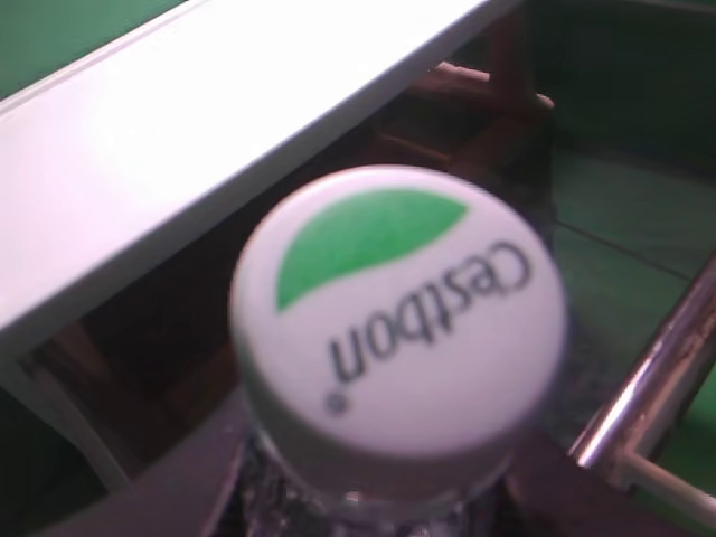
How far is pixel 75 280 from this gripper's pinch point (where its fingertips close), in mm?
159

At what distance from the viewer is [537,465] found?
0.251 feet

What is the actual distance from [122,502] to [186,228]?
0.195 m

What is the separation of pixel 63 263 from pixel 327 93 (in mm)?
151

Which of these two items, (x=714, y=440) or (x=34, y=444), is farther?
(x=34, y=444)

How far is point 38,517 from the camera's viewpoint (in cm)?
48.7

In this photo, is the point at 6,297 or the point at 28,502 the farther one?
the point at 28,502

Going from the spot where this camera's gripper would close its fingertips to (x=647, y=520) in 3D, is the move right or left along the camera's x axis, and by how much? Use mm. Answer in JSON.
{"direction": "right", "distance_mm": 31}

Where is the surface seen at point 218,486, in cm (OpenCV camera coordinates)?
(-1.7, 2.9, 6.9)

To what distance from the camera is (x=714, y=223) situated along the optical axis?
0.530 metres

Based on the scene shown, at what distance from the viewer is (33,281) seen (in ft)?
0.754

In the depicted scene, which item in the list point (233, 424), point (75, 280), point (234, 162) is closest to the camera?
point (233, 424)

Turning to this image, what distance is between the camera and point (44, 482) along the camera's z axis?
19.12 inches

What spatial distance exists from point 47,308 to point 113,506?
18.5 centimetres

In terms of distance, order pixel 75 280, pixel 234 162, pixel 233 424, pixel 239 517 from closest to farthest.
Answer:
pixel 239 517 < pixel 233 424 < pixel 75 280 < pixel 234 162

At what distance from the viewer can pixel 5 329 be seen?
21.5 cm

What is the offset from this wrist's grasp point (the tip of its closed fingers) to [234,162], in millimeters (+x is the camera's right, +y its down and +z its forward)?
(-61, -74, 143)

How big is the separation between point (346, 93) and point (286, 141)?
4.4 centimetres

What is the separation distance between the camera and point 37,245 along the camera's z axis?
0.820 ft

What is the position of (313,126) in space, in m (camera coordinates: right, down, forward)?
(-0.022, -0.062, 0.275)

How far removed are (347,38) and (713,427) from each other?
366mm

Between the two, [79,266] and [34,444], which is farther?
[34,444]

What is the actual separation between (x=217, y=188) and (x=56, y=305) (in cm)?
8.2

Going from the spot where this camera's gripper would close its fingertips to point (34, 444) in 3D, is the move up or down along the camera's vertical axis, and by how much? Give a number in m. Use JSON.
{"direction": "down", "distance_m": 0.131}

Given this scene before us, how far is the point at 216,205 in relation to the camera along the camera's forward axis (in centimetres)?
25.5

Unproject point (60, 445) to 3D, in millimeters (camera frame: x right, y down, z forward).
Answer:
(-258, 170, 483)

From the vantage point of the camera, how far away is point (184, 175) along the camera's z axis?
0.873 feet
